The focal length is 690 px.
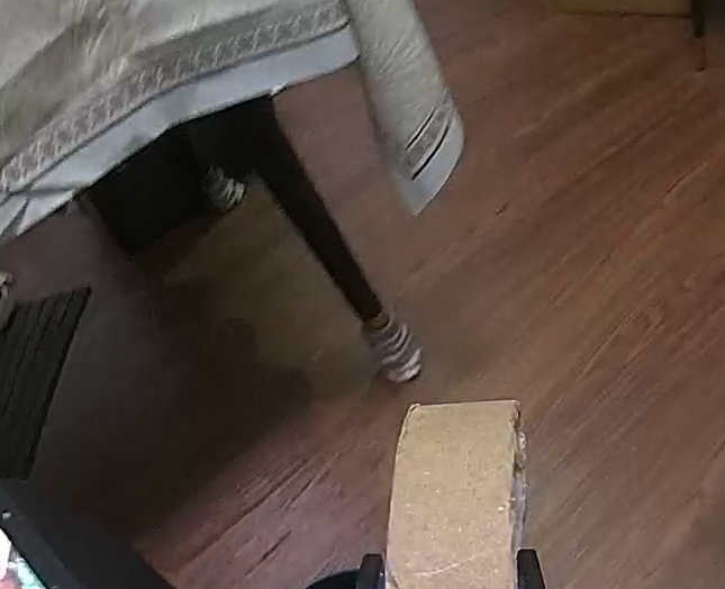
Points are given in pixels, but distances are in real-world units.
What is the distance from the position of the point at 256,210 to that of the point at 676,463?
79.5 centimetres

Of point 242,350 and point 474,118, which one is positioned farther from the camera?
point 474,118

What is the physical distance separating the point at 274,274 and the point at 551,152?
19.25 inches

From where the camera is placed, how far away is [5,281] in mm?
1243

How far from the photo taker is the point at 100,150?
0.436m

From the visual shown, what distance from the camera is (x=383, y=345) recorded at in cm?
79.8

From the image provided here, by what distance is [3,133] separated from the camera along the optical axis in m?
0.387

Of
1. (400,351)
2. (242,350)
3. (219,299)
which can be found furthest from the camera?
(219,299)

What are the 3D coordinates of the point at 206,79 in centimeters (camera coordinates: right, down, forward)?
(-10.9, -14.9, 45.2)

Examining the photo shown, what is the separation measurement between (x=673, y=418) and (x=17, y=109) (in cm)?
68.5

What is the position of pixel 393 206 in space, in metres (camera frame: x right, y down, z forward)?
(0.048, -0.139, 1.084)

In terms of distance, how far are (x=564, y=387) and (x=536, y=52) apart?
0.891m

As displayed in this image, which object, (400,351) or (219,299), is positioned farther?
(219,299)

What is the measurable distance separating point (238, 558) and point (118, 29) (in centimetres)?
54.7

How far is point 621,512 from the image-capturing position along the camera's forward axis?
63.4 centimetres

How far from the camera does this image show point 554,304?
0.857 meters

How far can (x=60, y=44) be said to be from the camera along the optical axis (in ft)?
1.276

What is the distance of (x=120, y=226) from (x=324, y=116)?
1.550ft

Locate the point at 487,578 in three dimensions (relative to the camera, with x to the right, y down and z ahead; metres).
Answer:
(0.018, 0.041, 0.094)

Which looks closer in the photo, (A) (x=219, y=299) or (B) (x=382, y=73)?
(B) (x=382, y=73)

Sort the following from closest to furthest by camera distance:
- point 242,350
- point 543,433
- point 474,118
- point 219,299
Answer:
point 543,433 < point 242,350 < point 219,299 < point 474,118

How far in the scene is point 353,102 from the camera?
1.384 m

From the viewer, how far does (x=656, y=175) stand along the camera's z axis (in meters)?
0.997
